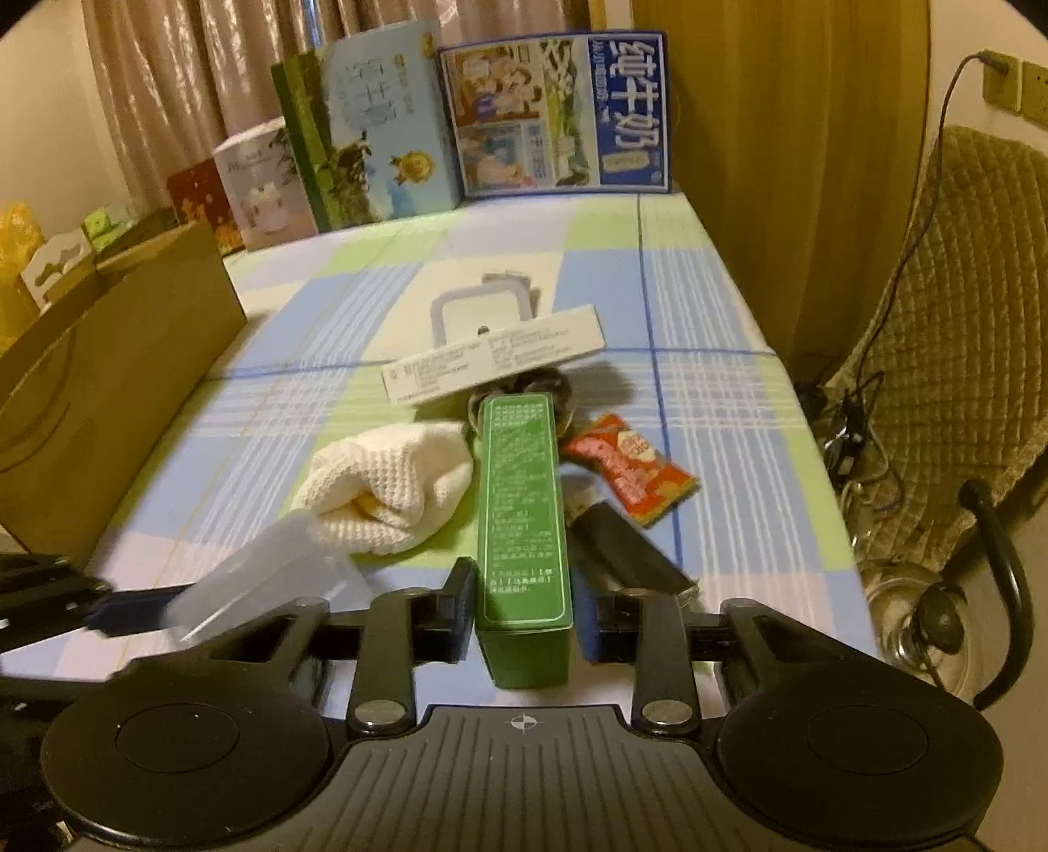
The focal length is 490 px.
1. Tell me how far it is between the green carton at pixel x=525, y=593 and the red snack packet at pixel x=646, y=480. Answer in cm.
About 12 centimeters
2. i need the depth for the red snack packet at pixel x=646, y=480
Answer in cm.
About 24 centimeters
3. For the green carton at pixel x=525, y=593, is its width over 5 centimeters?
Nope
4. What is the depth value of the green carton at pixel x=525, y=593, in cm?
About 14 centimeters
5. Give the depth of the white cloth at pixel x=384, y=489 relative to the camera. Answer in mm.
About 219 millimeters
